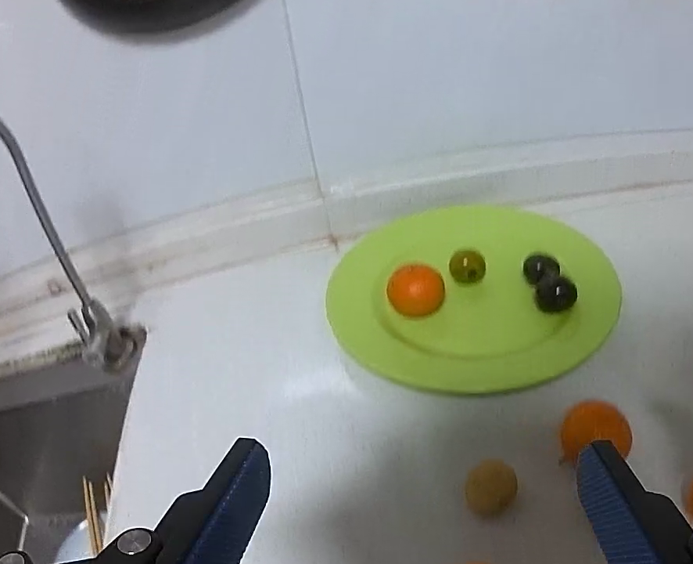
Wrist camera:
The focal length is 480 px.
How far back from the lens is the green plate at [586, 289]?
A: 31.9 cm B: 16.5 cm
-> A
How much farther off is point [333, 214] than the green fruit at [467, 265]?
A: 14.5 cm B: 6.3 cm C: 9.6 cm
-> C
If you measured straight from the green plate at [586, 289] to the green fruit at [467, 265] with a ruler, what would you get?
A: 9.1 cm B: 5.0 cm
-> A
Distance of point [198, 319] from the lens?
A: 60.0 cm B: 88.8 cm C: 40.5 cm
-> C
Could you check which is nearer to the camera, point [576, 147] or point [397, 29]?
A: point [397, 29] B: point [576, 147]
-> A
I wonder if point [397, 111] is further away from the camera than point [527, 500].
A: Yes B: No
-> A
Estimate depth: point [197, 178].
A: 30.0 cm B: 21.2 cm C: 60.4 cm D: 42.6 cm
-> D
